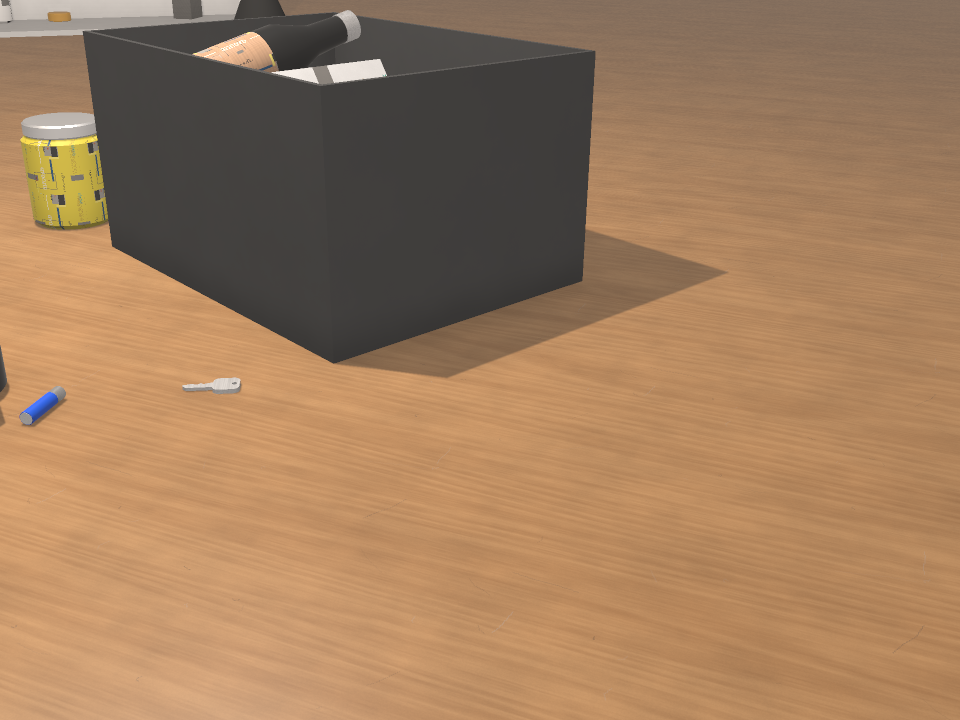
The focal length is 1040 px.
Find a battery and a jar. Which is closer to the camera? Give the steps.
Battery: at (42, 405), depth ≈ 74.8 cm
Jar: at (64, 170), depth ≈ 112.7 cm
Depths: 74.8 < 112.7
Answer: battery
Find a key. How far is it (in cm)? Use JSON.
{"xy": [217, 386], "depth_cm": 79.2}
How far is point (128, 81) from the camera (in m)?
0.974
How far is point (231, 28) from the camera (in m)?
1.118
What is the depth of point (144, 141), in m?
0.983
